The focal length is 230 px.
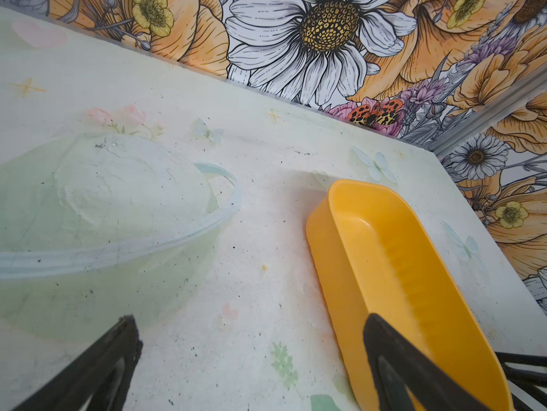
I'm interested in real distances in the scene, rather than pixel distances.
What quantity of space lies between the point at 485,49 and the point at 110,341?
2.556 feet

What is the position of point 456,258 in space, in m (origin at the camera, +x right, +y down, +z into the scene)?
(0.356, 0.097, 0.489)

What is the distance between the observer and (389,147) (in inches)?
23.49

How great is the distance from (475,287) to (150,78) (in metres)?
0.653

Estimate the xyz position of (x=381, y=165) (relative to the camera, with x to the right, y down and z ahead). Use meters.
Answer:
(0.234, -0.082, 0.527)

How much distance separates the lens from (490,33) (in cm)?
50.7

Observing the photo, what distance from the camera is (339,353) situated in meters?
0.255

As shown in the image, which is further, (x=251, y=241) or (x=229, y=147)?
(x=229, y=147)

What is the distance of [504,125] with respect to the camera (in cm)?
69.3

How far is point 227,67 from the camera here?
1.360ft

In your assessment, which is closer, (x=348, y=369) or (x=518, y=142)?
(x=348, y=369)

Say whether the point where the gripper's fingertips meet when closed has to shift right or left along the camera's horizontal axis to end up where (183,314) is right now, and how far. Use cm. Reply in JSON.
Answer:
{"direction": "left", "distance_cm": 7.0}

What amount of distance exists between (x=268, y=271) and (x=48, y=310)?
0.612 ft

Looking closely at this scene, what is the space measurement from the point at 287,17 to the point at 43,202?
0.407 meters

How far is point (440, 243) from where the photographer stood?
1.608 feet

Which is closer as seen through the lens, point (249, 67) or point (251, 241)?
point (251, 241)

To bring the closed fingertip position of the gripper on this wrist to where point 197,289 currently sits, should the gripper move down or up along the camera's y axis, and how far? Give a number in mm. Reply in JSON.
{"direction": "down", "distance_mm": 25}

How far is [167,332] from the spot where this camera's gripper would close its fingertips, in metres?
0.129

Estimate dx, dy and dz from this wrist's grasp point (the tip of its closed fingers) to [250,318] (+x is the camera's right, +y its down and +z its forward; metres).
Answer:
(-0.014, 0.053, 0.129)

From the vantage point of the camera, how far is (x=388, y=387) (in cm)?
8.7

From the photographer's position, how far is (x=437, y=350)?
314 millimetres

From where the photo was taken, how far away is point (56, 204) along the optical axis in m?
0.185

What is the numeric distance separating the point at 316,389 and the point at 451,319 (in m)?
0.199

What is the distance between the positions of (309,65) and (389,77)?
0.645ft

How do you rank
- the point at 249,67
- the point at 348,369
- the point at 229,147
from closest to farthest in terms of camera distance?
the point at 348,369, the point at 229,147, the point at 249,67

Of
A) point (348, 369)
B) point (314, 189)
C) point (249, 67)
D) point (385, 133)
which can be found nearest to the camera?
point (348, 369)

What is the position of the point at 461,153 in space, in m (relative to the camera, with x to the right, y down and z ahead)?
(0.579, -0.152, 0.768)
